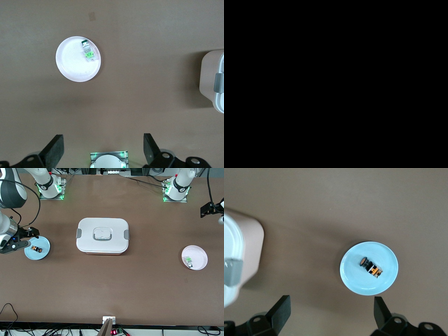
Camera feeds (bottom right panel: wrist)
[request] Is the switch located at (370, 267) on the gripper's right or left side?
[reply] right
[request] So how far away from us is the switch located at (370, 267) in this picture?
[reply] 16.9 inches
